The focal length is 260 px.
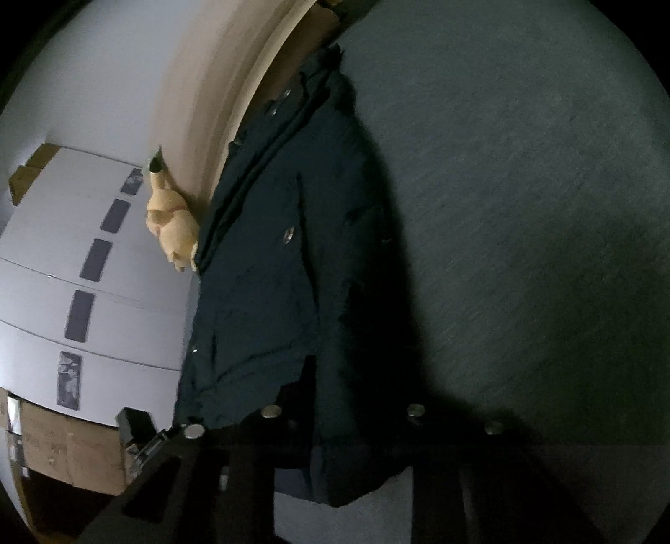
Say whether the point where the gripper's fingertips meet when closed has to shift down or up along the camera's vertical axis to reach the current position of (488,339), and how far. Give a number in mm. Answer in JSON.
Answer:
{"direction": "up", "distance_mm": 20}

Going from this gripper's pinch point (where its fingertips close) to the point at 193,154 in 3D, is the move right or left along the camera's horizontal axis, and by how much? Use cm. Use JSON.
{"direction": "left", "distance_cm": 43.9}

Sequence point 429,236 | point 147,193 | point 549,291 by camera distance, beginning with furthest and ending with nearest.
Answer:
1. point 147,193
2. point 429,236
3. point 549,291

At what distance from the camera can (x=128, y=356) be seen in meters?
1.046

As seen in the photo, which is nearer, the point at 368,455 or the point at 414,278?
the point at 368,455

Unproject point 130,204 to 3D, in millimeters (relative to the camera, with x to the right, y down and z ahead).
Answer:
(-1539, -654, 1365)

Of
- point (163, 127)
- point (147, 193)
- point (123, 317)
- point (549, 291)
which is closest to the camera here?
point (549, 291)

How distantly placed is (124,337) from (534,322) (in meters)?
1.646

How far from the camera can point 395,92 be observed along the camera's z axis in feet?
0.477

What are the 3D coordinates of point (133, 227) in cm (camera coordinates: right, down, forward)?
(-143.6, -45.9, 133.9)

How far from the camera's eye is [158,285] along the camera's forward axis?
1357 mm

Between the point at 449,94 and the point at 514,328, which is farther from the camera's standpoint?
the point at 449,94

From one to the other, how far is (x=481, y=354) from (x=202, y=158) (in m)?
0.834

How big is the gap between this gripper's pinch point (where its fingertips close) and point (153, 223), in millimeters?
835

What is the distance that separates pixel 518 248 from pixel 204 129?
77.9cm

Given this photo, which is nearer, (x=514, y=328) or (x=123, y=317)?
(x=514, y=328)

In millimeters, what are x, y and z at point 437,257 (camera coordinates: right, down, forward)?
(41, -14, 99)

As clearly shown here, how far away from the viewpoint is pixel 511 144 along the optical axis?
76mm

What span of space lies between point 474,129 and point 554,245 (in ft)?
0.226

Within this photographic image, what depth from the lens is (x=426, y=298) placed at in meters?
0.100

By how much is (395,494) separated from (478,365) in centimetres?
7.0

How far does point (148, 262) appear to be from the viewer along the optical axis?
1353mm

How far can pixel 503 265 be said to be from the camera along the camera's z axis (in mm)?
76

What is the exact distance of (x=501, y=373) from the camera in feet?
0.232

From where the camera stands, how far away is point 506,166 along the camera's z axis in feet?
0.255

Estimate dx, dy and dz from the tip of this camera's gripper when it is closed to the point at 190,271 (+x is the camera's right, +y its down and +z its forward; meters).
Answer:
(-1.014, -0.183, 1.432)

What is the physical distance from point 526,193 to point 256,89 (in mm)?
714
